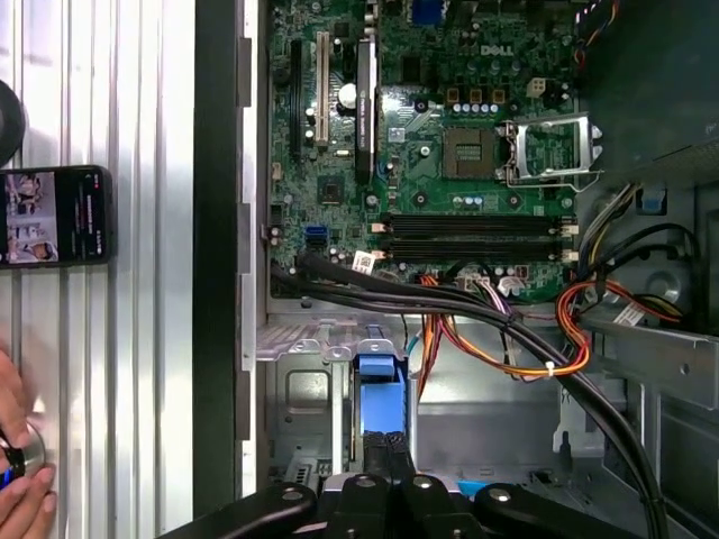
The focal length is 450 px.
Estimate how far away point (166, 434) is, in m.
0.369
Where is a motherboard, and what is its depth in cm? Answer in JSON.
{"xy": [449, 185], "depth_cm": 35.5}
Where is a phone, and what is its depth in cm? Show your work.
Pixel: (56, 217)
Opposite edges: (53, 167), (56, 265)
Size in the image = sqrt((56 - 53)^2 + (265 - 167)^2) = 98 px
True size: about 7.9 cm
Depth = focal length * true size / size in the image = 450 * 7.9 / 98 = 36.3 cm
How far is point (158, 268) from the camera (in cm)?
36.9
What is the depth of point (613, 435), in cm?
25.3
